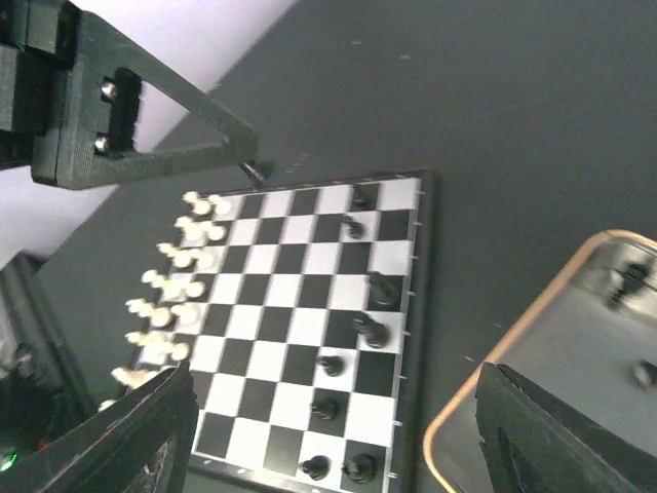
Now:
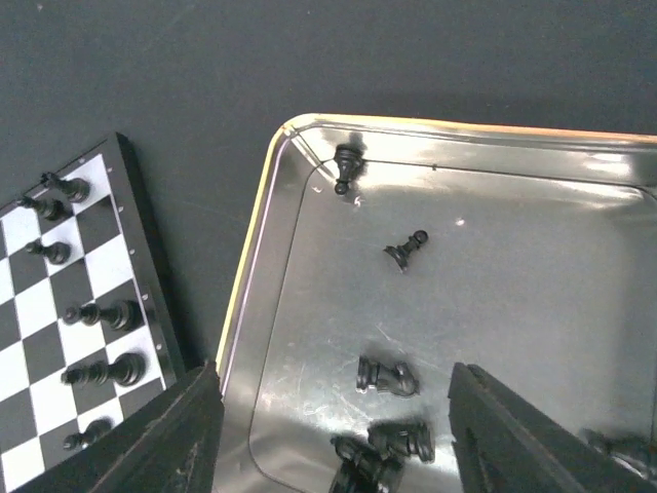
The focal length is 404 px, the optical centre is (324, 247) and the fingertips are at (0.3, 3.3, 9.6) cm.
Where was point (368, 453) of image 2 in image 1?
out of view
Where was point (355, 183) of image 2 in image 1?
[625, 297]
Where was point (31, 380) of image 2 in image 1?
[298, 304]
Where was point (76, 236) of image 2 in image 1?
[373, 225]
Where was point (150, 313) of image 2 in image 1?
[410, 307]
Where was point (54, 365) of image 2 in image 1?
[318, 303]
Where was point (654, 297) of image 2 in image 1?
out of view
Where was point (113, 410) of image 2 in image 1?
[350, 357]
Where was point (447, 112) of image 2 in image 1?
out of view
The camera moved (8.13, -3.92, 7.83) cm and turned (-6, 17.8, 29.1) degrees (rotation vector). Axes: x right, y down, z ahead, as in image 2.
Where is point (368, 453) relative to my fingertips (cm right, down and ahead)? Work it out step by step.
In image 1: out of view, so can't triangulate
Estimated depth ≈ 19.4 cm
Right of the camera = (x - centre x) · depth / focal length = (368 - 324) · 19.4 / 404 = 2.1 cm
Down from the camera = (y - centre y) · depth / focal length = (453 - 247) · 19.4 / 404 = 9.9 cm
From the fingertips = (right, down, depth) - fingertips = (2.1, 9.9, 19.4) - (0.3, 3.3, 9.6) = (1.8, 6.6, 9.8) cm
Would the fingertips close on that exact spot? no
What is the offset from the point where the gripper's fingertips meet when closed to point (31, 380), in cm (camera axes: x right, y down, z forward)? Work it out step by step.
In image 1: (298, 304)
Lens distortion: small
With the camera's turn undone = (298, 304) rotated by (6, -17.8, -29.1) degrees = (195, 303)
Parallax in x = 195 - 31 = 164 px
Pixels from centre = 195 - 324 = -129 px
Depth = (focal length · move right - pixels from centre · move ahead) / parallax = (404 · 8.13 - (-129) · 7.83) / 164 = (3284.52 - (-1010.07)) / 164 = 4294.59 / 164 = 26.2 cm
Right of the camera ≈ -19.3 cm
Down from the camera ≈ 8.8 cm
From the fingertips = (right, down, depth) - fingertips = (-19.3, 8.8, 26.2) - (0.3, 3.3, 9.6) = (-19.6, 5.5, 16.6) cm
Would the fingertips close on that exact spot? no
